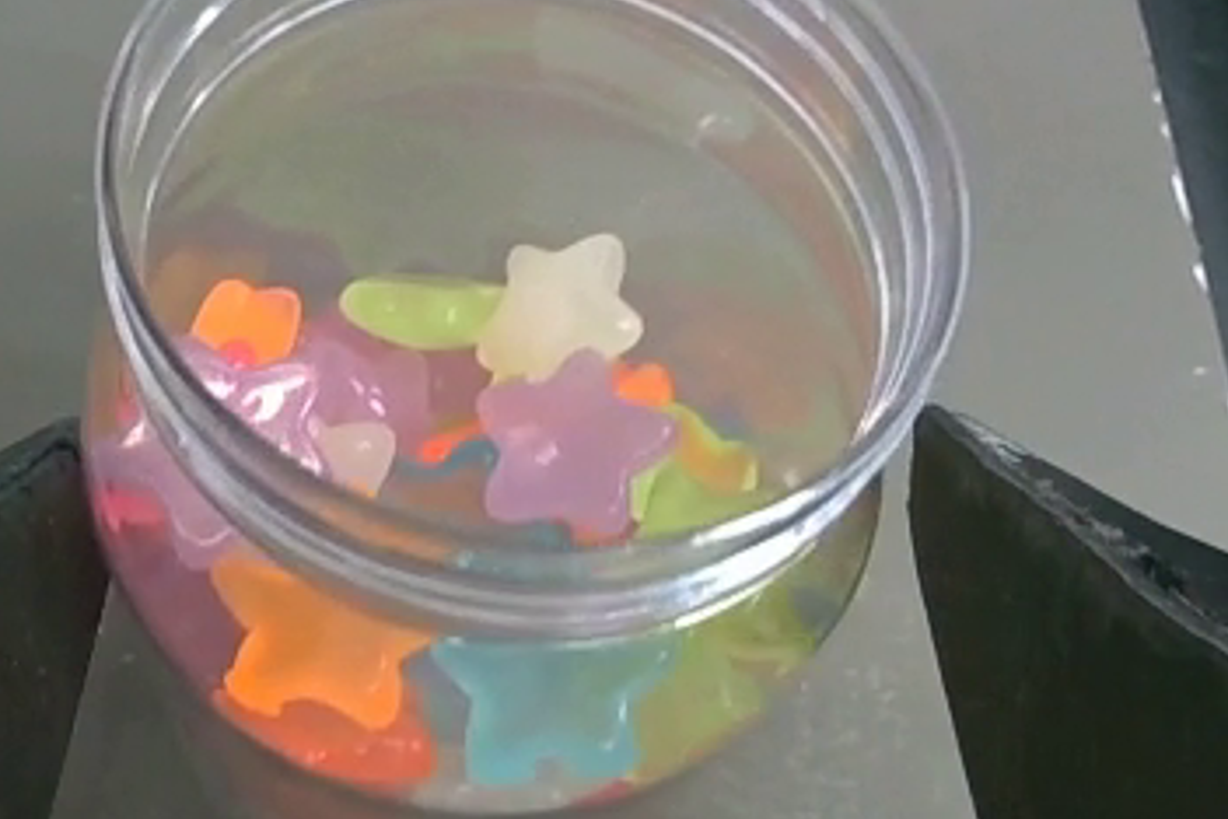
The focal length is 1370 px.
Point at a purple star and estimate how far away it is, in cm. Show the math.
Pixel: (575, 446)
Opposite edges: (495, 442), (673, 442)
Size in pixels = 673 - 495 = 178 px
Real size ≈ 1.9 cm
Distance from the camera = focal length × real size / size in pixels = 1370 × 1.9 / 178 = 14.6 cm
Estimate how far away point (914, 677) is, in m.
0.210
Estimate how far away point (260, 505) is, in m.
0.117
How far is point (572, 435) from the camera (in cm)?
14.2
